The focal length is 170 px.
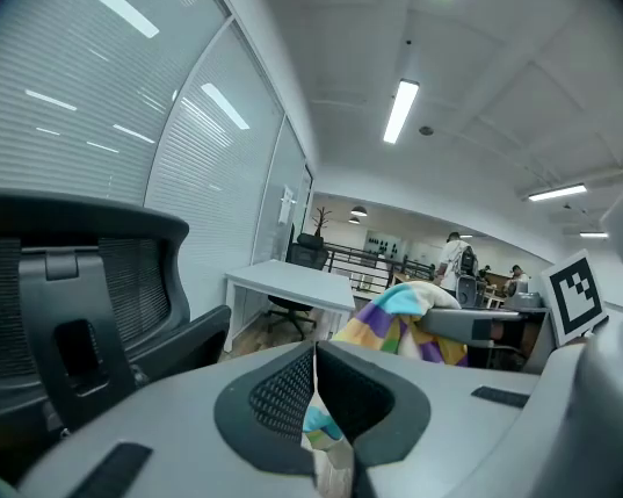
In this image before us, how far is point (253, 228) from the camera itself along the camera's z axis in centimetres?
155.6

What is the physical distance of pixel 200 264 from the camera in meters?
0.98

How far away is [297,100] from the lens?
1.68 meters

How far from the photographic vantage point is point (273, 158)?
156.9 cm

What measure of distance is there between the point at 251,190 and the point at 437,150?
384.5 cm

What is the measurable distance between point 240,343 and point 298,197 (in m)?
2.15

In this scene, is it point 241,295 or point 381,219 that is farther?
point 381,219

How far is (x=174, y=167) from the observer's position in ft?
2.17

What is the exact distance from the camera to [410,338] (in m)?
0.15

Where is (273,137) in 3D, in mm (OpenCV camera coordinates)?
(-353, -1038, 1464)

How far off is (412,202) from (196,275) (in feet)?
12.32

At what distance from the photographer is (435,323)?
0.14 m

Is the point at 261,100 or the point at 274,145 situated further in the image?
the point at 274,145

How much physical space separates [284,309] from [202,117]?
218.4cm

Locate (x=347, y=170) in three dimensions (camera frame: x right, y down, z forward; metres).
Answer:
(0.733, -1.622, 3.396)

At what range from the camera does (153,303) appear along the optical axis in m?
0.18

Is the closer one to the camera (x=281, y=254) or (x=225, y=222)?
(x=225, y=222)
